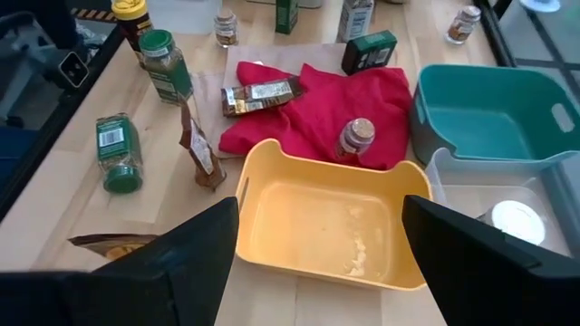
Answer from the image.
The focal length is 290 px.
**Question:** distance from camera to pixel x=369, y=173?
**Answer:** Around 0.367 m.

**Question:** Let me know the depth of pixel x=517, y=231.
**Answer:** About 0.265 m from the camera.

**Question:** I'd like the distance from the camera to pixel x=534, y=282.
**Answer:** 0.056 m or so.

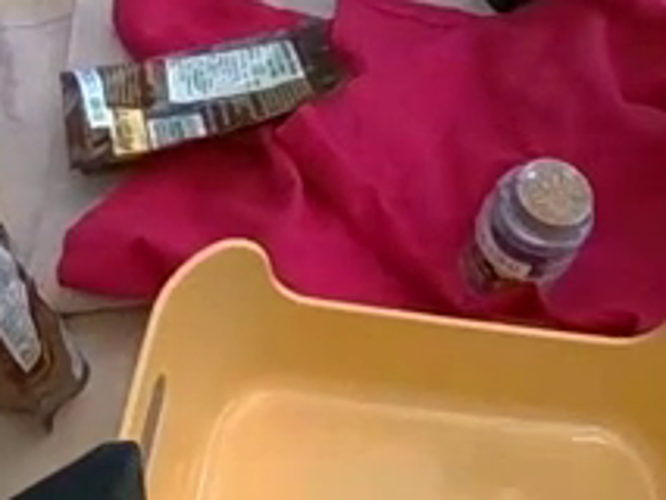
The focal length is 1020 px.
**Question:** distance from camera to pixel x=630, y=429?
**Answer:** Around 0.387 m.

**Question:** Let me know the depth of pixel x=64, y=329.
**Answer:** About 0.416 m from the camera.

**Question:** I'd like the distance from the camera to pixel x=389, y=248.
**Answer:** 0.425 m or so.

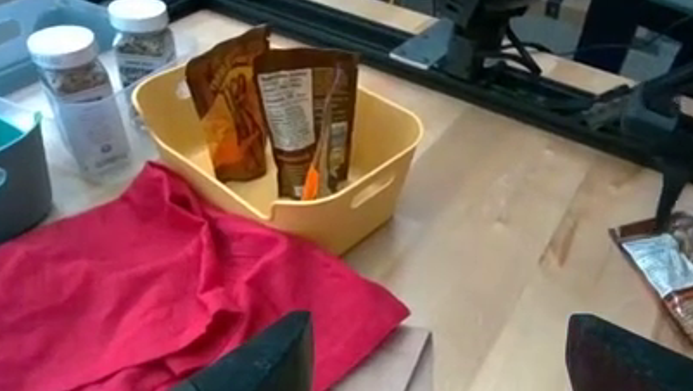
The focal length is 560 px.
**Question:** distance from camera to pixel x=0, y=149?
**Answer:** Around 0.385 m.

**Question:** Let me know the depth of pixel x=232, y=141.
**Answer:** About 0.467 m from the camera.

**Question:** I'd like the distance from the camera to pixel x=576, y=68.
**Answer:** 0.699 m or so.

